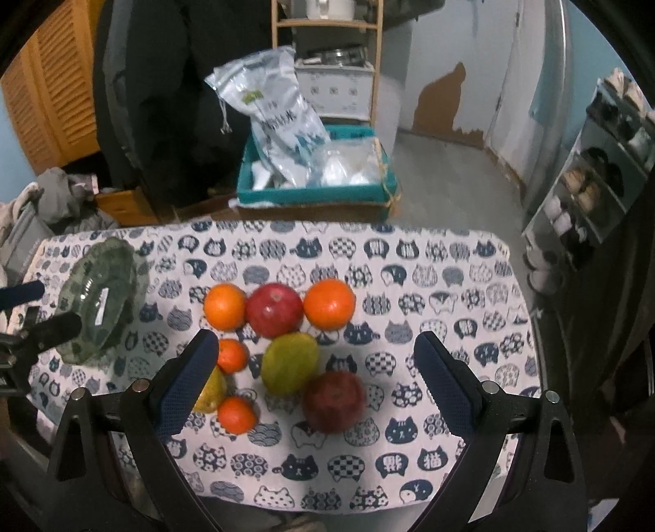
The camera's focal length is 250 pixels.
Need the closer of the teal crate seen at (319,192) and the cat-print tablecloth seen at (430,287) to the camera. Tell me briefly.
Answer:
The cat-print tablecloth is closest.
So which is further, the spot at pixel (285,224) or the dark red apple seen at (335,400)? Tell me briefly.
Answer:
Farther: the spot at pixel (285,224)
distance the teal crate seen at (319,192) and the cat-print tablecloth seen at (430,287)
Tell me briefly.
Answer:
About 11.5 inches apart.
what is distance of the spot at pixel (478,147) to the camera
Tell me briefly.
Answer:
Somewhere near 55.5 inches.
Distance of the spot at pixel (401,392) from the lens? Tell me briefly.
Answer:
About 10.8 inches.
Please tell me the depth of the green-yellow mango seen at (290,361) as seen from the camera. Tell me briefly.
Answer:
The camera is 9.7 inches from the green-yellow mango seen at (290,361).
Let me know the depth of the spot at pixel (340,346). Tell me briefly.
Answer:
Close to 12.5 inches.
